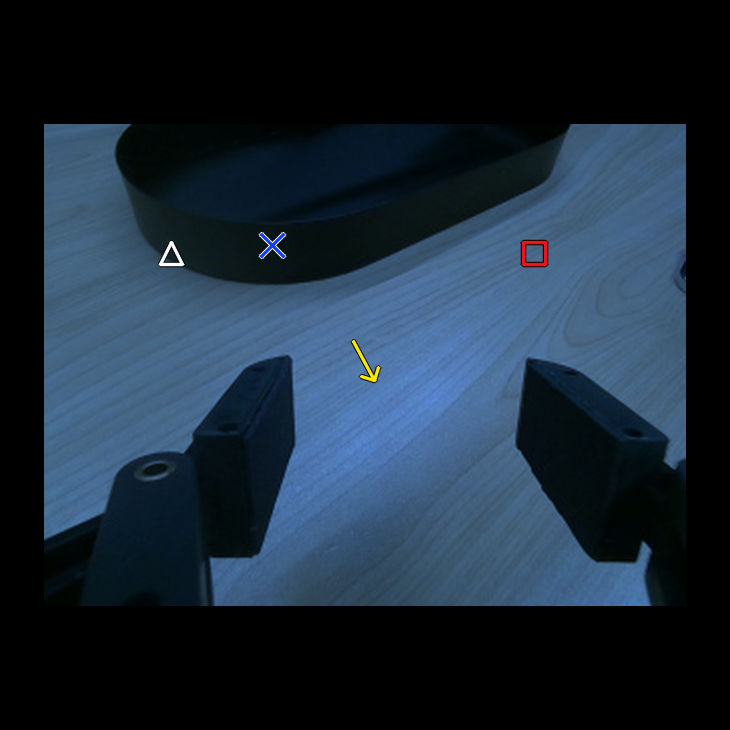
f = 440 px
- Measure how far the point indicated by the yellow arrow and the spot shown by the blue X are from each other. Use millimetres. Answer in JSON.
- {"answer_mm": 72}
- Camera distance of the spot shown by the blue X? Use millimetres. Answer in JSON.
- {"answer_mm": 182}
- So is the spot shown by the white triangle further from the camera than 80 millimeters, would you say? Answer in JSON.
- {"answer": true}
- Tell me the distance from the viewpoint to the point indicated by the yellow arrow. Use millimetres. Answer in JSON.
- {"answer_mm": 165}
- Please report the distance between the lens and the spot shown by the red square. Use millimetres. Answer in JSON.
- {"answer_mm": 230}
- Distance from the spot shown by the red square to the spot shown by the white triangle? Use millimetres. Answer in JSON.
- {"answer_mm": 180}
